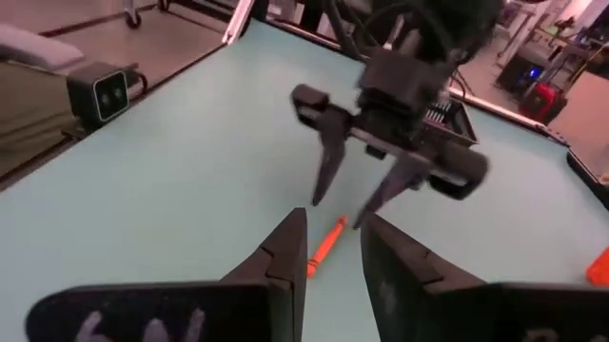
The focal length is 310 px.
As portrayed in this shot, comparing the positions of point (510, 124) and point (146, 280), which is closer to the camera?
point (146, 280)

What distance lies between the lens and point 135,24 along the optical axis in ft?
7.79

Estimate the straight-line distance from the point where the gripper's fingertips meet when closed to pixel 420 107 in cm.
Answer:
16.9

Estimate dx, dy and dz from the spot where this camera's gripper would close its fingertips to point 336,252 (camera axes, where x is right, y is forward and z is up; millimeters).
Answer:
(14, 173, -54)

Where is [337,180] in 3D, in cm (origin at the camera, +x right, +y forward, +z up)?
(3.3, 36.3, -0.8)

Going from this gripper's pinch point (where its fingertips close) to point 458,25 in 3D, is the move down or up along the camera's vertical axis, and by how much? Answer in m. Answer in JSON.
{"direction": "up", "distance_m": 0.131}

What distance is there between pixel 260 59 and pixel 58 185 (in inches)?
15.54

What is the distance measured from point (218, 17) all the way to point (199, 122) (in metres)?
0.39

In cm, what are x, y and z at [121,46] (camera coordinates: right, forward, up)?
(-127.8, 207.1, 86.7)

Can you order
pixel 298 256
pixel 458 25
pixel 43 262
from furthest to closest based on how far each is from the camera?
pixel 458 25, pixel 43 262, pixel 298 256

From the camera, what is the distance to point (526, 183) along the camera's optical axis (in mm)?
513

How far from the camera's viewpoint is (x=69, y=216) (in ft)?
0.75

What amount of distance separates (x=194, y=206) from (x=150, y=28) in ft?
8.83

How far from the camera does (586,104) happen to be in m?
3.44

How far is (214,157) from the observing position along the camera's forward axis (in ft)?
1.07

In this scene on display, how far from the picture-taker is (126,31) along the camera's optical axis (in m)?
2.24

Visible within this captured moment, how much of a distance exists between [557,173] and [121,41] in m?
2.53

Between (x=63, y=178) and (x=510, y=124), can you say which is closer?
(x=63, y=178)

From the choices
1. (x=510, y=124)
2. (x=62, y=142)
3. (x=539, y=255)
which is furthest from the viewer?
(x=510, y=124)

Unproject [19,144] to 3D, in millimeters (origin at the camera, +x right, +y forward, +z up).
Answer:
(-252, 264, 25)

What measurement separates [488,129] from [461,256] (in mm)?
422

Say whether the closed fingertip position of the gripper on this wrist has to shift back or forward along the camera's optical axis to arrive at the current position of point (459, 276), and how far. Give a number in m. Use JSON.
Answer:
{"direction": "back", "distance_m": 0.047}

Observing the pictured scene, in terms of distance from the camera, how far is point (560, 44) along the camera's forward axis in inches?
144.74

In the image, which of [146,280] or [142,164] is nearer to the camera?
[146,280]

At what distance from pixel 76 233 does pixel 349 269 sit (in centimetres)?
21.4

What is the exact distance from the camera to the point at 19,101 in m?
0.31

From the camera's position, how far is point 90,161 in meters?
0.27
